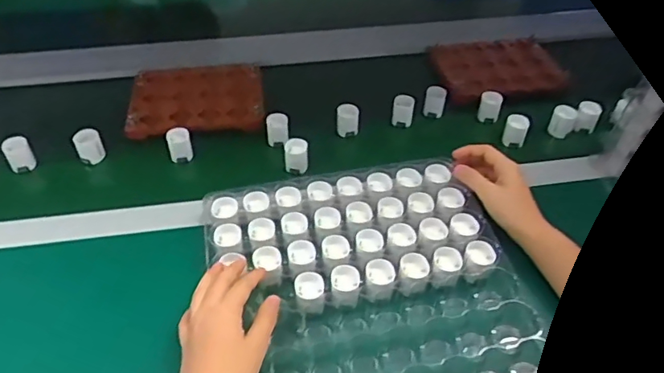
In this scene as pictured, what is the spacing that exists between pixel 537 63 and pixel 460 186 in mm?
346

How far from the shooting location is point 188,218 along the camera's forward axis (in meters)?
0.612

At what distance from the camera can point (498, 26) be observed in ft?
3.037

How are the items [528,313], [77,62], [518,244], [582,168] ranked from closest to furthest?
[528,313] < [518,244] < [582,168] < [77,62]

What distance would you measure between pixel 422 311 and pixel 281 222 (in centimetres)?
17.6

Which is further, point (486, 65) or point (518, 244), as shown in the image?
point (486, 65)

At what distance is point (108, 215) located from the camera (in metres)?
0.618

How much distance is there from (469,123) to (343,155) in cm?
18.8

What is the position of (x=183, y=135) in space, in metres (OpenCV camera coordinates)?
(-0.193, -0.066, 0.695)

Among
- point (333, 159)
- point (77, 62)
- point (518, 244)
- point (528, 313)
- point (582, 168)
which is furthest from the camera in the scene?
point (77, 62)

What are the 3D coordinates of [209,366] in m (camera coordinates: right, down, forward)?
(-0.096, 0.141, 0.421)

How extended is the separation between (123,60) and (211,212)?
0.432m

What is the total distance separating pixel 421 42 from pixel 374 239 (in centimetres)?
46.3

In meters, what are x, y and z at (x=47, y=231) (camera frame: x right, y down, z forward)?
(-0.320, 0.051, 0.601)

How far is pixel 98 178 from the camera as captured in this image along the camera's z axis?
73.3 cm

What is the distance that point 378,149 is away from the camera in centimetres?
77.6

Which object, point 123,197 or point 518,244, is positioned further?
point 123,197

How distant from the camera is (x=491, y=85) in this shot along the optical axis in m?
0.789

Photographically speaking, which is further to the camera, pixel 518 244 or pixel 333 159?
pixel 333 159

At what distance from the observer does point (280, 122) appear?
28.63 inches

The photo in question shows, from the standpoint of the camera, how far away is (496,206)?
582mm

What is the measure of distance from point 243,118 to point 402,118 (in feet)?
0.733

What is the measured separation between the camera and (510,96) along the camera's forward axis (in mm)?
779
